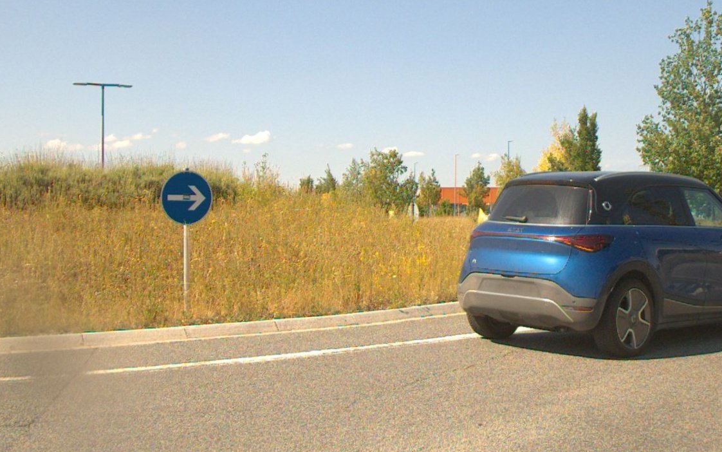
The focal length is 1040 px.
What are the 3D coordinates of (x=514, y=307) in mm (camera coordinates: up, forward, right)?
(-680, 9067, 1340)

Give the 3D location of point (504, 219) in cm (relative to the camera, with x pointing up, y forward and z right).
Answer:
(6, 941, 130)

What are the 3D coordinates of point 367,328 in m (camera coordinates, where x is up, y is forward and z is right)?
(-1.04, 11.15, 0.08)

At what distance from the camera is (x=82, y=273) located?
1347 centimetres

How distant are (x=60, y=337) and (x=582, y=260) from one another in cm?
492

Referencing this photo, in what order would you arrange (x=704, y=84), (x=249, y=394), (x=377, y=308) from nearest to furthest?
1. (x=249, y=394)
2. (x=377, y=308)
3. (x=704, y=84)

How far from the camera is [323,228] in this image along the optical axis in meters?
16.7

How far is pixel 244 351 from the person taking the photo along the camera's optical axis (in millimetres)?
9791

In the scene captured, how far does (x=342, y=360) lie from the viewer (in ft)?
29.7

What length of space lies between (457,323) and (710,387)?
3.05m

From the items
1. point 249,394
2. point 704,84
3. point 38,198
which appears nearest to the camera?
point 249,394

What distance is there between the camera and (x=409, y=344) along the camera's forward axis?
1002cm

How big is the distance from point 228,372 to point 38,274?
17.9ft

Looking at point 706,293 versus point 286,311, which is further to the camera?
point 286,311

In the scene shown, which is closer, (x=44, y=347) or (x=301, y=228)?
(x=44, y=347)

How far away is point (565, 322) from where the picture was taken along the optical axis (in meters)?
8.81

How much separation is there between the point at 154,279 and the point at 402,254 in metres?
4.69

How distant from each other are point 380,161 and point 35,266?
206 feet

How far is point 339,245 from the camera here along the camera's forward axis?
16.1 meters

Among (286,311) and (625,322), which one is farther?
(286,311)

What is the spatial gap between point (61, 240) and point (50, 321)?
8.47 feet

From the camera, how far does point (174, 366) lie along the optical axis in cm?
900

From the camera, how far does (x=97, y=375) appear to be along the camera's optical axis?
27.7 ft
